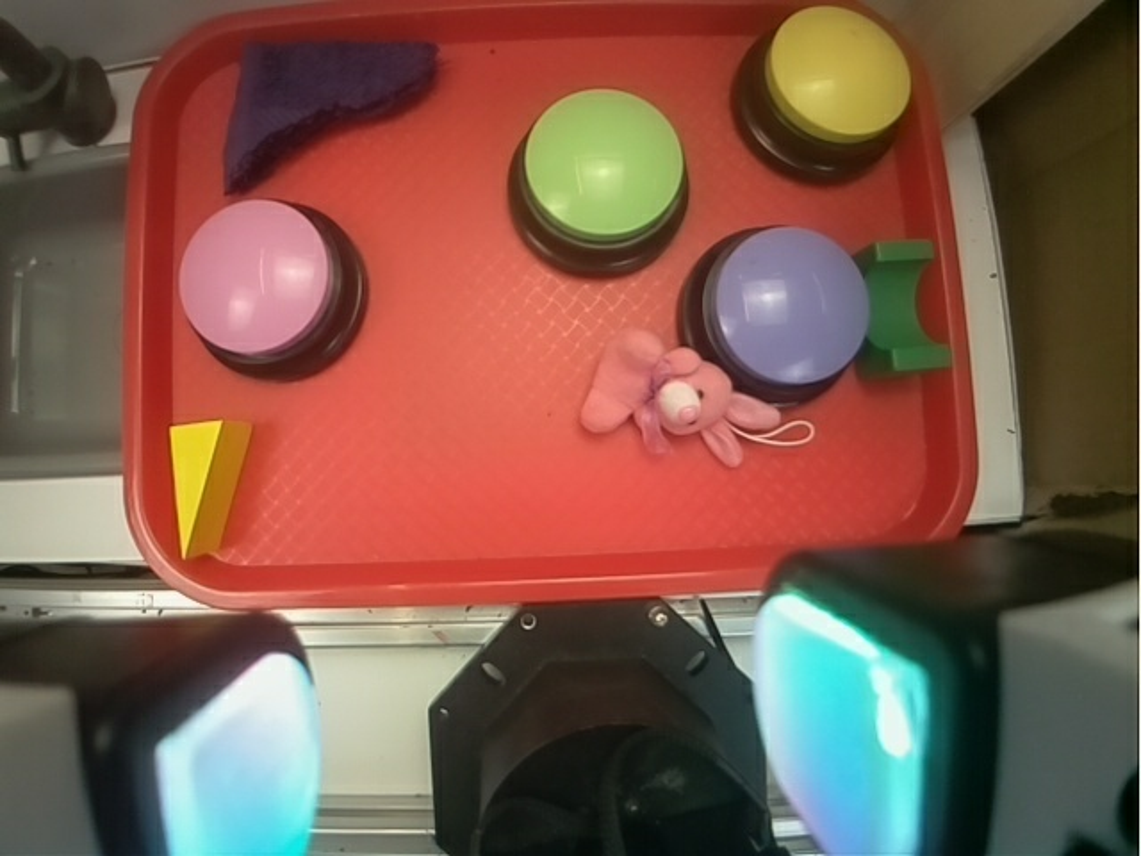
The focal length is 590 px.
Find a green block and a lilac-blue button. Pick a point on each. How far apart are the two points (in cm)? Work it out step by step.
Green block: at (899, 304), depth ≈ 27.0 cm
Lilac-blue button: at (783, 307), depth ≈ 25.5 cm
Offset across the image ≈ 6.3 cm
Depth offset = 27.0 - 25.5 = 1.5 cm
Distance = sqrt(offset across the image^2 + depth offset^2) = sqrt(6.3^2 + 1.5^2) = 6.5 cm
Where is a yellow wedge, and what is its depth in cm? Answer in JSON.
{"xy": [209, 484], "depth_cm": 26.1}
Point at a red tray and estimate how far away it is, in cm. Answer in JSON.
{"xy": [462, 518], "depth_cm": 28.3}
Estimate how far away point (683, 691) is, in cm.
25.6
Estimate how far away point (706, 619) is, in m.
0.272
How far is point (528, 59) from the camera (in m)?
0.299
